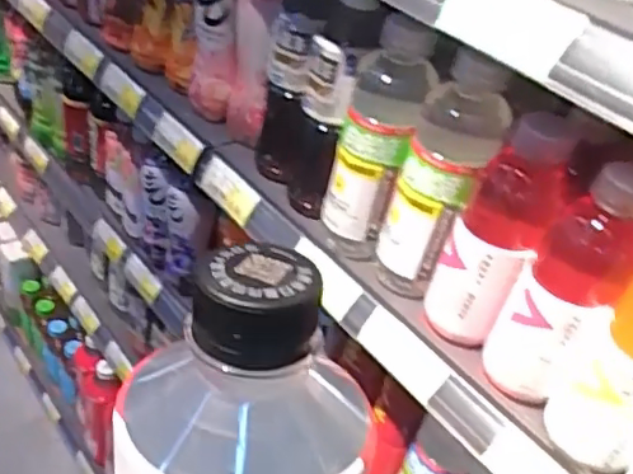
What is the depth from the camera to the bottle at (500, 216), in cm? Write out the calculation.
Opposite edges: (567, 118), (441, 337)
Physical span parallel to the image plane ≈ 19.4 cm
Apparent span = √((567 − 441)² + (337 − 118)²) = 253 px
Focal length ≈ 710 px
Depth = focal length × physical span ÷ apparent span = 710 × 19.4 ÷ 253 = 54.4 cm
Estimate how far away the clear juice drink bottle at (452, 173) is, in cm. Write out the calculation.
Opposite edges: (496, 63), (384, 286)
Physical span parallel to the image plane ≈ 20.4 cm
Apparent span = √((496 − 384)² + (286 − 63)²) = 250 px
Depth = focal length × physical span ÷ apparent span = 710 × 20.4 ÷ 250 = 57.9 cm
